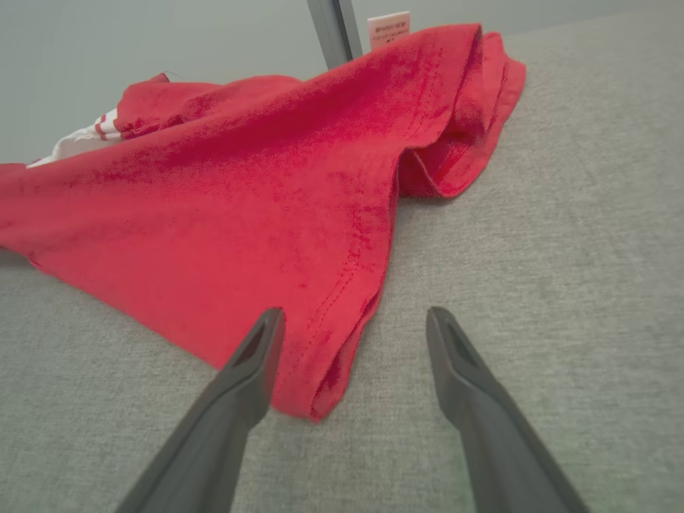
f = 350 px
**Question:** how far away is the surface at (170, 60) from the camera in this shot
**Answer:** 638 mm

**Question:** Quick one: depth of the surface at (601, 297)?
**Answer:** 106 mm

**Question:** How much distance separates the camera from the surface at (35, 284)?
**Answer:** 195 mm

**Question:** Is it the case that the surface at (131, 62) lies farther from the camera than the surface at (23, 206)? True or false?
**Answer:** true

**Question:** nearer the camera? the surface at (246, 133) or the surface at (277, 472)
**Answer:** the surface at (277, 472)

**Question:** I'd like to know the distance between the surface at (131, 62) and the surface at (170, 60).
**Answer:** 75 mm

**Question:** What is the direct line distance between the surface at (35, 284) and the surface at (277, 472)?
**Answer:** 186 mm

